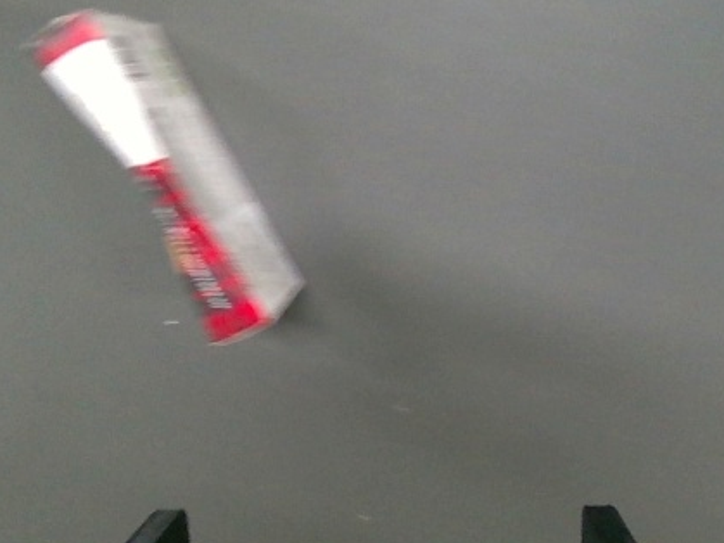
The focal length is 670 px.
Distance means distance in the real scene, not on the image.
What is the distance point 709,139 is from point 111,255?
462 mm

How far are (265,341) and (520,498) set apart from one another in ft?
0.836

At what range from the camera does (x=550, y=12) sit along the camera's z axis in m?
0.457

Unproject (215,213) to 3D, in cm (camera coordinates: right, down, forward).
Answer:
(-9.5, -3.7, 45.3)

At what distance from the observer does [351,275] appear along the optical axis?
0.527m

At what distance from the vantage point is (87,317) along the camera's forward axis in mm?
570

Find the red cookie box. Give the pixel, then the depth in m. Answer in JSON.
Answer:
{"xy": [168, 194], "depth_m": 0.421}

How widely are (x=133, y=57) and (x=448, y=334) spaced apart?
29.4 cm

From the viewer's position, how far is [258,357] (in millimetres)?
557

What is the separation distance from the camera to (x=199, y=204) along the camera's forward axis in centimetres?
43.7

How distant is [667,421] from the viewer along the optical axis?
52.0 centimetres

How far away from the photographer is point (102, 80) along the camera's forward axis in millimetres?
408

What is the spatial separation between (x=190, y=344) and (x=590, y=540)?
46.7cm

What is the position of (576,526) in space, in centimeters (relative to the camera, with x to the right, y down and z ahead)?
(18.6, 22.2, 55.8)

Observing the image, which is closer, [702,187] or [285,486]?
[702,187]

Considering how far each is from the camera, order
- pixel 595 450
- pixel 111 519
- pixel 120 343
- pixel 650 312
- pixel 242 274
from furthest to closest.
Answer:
1. pixel 111 519
2. pixel 120 343
3. pixel 595 450
4. pixel 650 312
5. pixel 242 274

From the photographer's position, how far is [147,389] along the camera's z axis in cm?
58.1

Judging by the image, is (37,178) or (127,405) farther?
(127,405)
